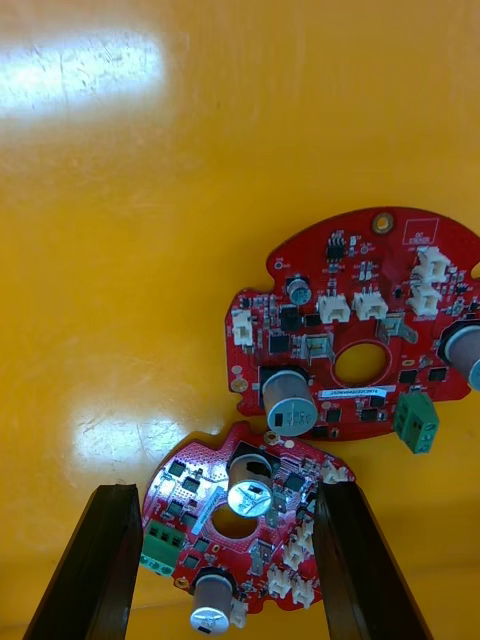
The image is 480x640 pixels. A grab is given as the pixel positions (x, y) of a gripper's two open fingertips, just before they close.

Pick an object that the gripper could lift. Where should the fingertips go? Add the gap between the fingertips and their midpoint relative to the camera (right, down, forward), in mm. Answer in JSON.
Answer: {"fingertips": [[344, 342], [352, 260]], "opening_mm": 28, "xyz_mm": [36, -2, 120]}

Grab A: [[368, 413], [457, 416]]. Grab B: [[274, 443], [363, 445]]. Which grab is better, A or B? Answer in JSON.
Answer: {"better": "A", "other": "misses"}

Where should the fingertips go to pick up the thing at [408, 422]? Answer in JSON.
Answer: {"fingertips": [[372, 415], [454, 415]]}

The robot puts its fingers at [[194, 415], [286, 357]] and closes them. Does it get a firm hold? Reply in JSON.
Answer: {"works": false, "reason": "slips"}

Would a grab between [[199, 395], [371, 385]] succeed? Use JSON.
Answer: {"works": true}

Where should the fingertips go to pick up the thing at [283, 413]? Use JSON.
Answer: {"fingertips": [[231, 402], [342, 376]]}

